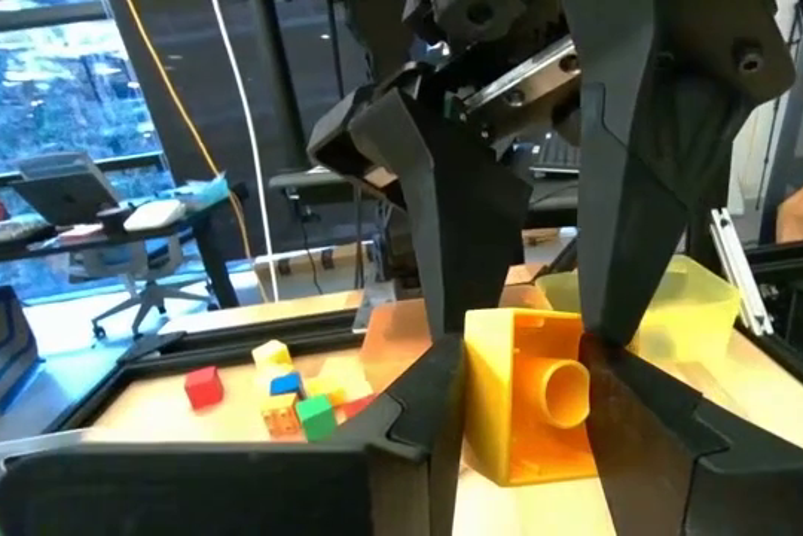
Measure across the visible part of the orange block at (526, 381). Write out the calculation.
Real size ≈ 3.2 cm
Opposite edges: (523, 311), (531, 483)
Size in the image = √((531 - 523)² + (483 - 311)²) = 172 px
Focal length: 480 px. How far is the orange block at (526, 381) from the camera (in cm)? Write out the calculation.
Depth = focal length · real size / size in the image = 480 · 3.2 / 172 = 8.9 cm
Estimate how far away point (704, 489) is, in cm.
5.6
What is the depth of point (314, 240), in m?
3.422
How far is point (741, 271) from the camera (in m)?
0.533
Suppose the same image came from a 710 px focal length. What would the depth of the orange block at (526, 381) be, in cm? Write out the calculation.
Depth = focal length · real size / size in the image = 710 · 3.2 / 172 = 13.2 cm
